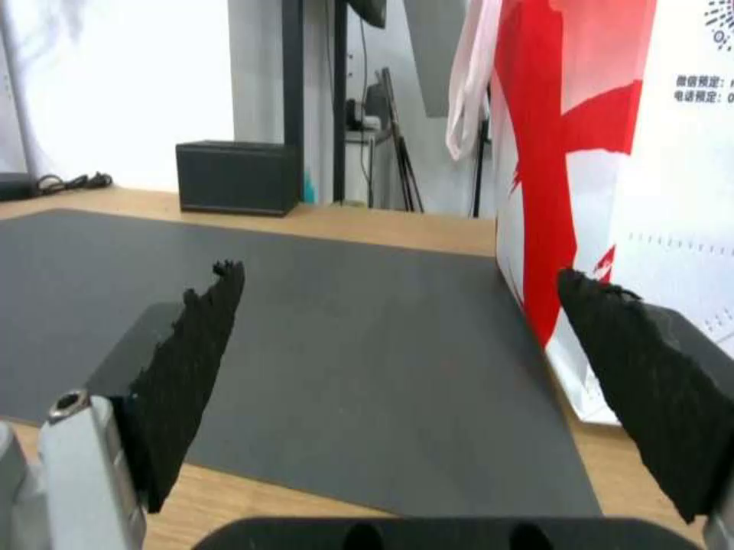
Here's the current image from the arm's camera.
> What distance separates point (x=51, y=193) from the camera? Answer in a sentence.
I'd estimate 0.775 m.
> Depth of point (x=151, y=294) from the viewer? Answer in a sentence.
The camera is 0.412 m from point (x=151, y=294).
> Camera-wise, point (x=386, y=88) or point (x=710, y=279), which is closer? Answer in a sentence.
Point (x=710, y=279) is the nearer one.
